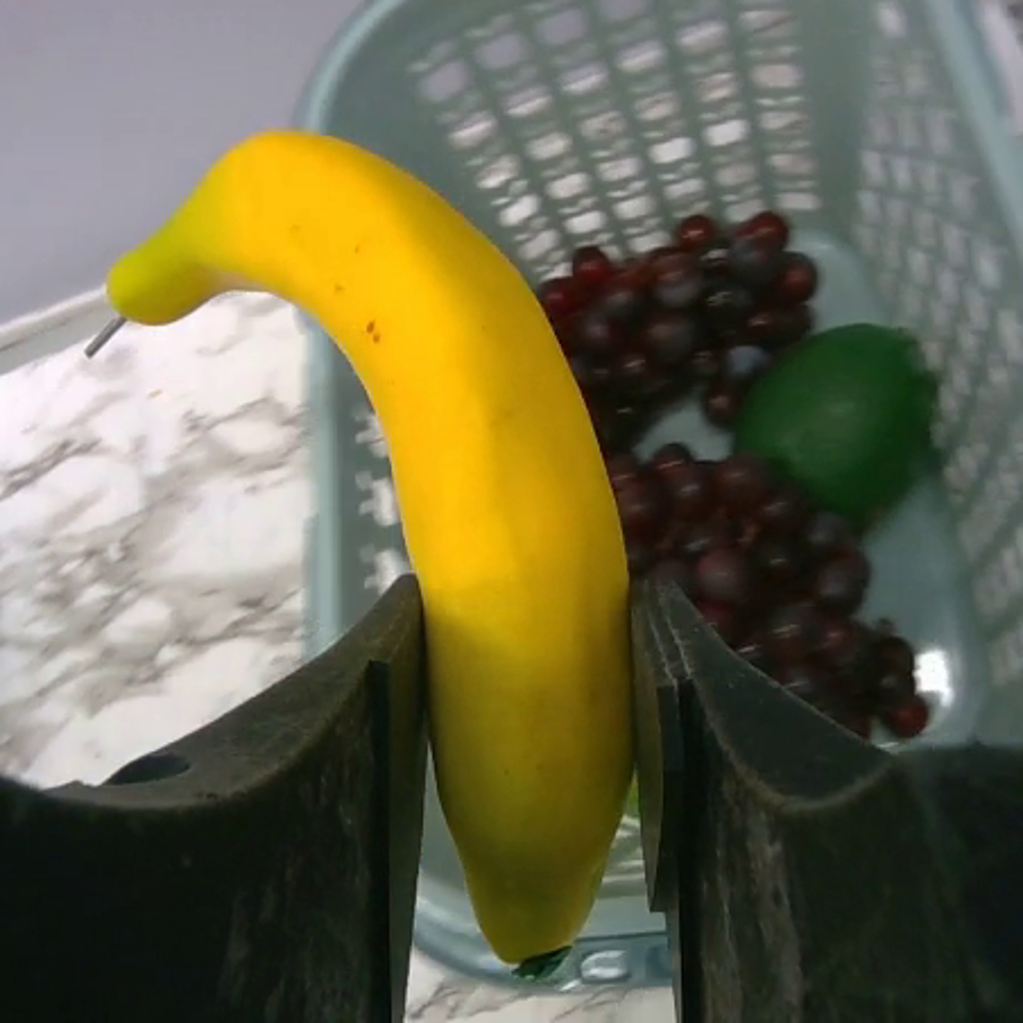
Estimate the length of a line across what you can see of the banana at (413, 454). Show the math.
Physical span ≈ 13.2 cm
Endpoints: (234, 150), (621, 806)
Apparent span = √((621 − 234)² + (806 − 150)²) = 762 px
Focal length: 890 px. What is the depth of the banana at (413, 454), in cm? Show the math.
Depth = focal length × physical span / apparent span = 890 × 13.2 / 762 = 15.4 cm
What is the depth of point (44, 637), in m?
0.475
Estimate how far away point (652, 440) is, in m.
0.380
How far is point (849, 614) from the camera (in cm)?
29.0
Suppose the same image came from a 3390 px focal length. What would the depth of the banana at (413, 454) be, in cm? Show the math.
Depth = focal length × physical span / apparent span = 3390 × 13.2 / 762 = 58.7 cm
